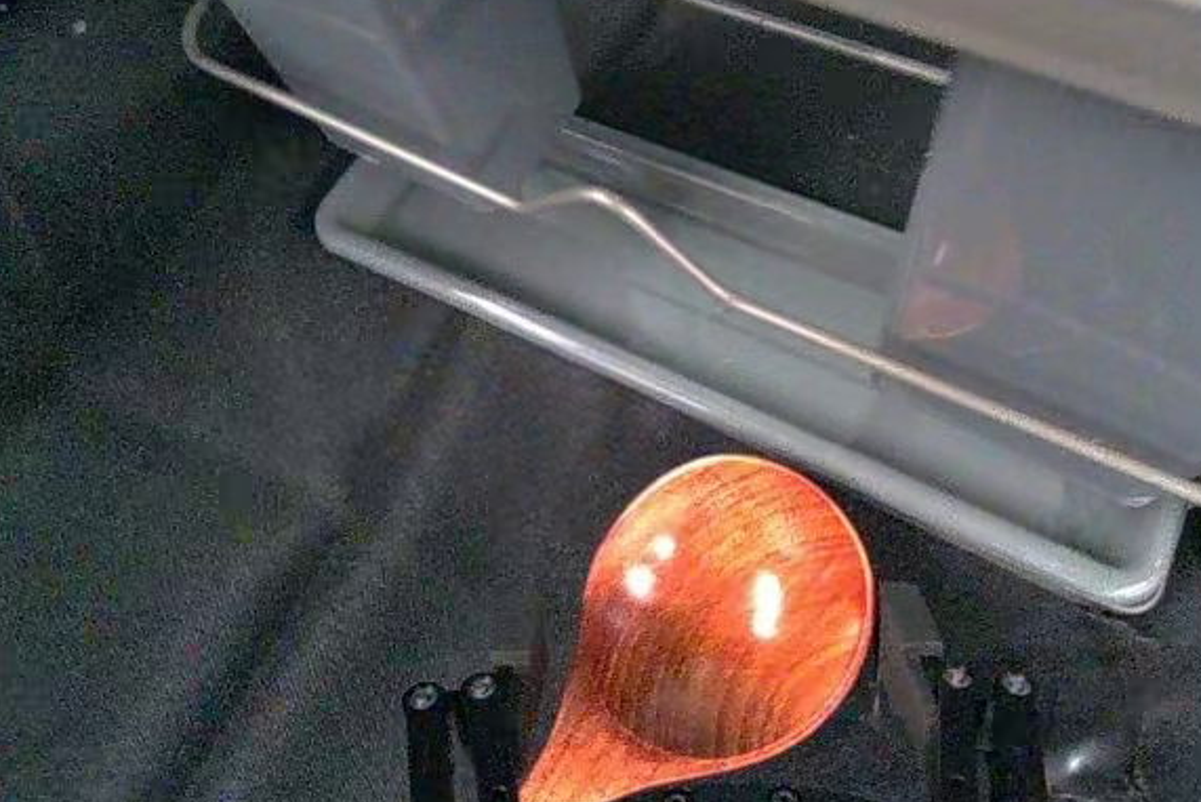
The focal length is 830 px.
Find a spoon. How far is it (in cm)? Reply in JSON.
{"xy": [728, 613], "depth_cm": 18.5}
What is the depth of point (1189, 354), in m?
0.11
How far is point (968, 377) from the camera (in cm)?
14.8
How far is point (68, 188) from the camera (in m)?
0.27
